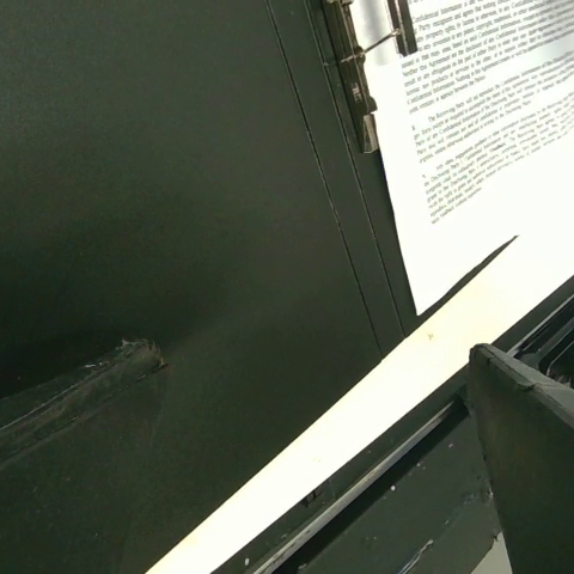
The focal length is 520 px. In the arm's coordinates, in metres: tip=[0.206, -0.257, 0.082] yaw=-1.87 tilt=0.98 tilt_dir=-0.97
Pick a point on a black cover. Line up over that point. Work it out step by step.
Black cover: pixel (126, 179)
Where the gripper would land: (195, 313)
Offset right in the image ≈ -0.025 m
Offset up in the image ≈ 0.050 m
Image right, in the arm's axes = (cos(yaw), sin(yaw)) = (cos(-1.87), sin(-1.87)) = (-0.295, -0.956)
Image up, in the arm's axes = (-sin(yaw), cos(yaw)) = (0.956, -0.295)
Move = offset right × image right + offset up × image up = -0.025 × (-0.295, -0.956) + 0.050 × (0.956, -0.295) = (0.055, 0.009) m
Goal = tip + move = (0.206, -0.257) + (0.055, 0.009) = (0.261, -0.248) m
Distance to move = √(0.055² + 0.009²) = 0.056 m
Lined up before moving (within 0.02 m)? 0.056 ≥ 0.02, so no
